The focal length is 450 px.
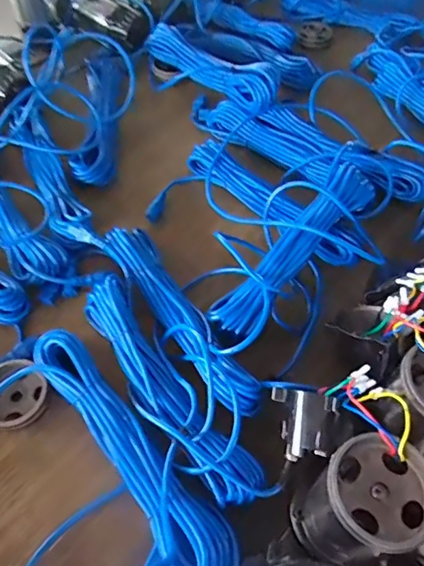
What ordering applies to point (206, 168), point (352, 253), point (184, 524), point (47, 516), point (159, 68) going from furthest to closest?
point (159, 68) > point (206, 168) > point (352, 253) > point (47, 516) > point (184, 524)

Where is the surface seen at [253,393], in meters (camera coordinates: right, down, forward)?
(0.050, 0.135, 0.553)

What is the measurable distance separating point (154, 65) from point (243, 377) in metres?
0.763

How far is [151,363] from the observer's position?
591 mm

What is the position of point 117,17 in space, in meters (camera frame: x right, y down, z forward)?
(-0.217, -0.609, 1.036)

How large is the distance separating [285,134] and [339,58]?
555 mm

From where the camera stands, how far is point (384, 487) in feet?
1.299

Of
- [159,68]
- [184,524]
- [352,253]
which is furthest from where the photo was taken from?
[159,68]

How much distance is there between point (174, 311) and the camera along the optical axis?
2.076 feet

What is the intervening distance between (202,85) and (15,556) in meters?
0.872

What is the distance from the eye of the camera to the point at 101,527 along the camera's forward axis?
0.538m

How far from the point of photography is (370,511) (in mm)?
384

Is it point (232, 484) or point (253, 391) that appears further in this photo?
point (253, 391)

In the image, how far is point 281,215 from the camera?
743mm

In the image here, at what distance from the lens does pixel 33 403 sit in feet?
1.954

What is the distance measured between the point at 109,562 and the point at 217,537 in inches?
5.48

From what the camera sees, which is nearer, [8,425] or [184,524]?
[184,524]

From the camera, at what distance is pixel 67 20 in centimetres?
112.5

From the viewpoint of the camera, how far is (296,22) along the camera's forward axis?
47.07 inches

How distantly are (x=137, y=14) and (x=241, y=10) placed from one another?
10.65 inches

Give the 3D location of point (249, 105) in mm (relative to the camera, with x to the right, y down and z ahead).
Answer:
(72, -337, 858)

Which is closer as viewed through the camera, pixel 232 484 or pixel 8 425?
pixel 232 484

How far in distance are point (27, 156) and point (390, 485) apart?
762mm
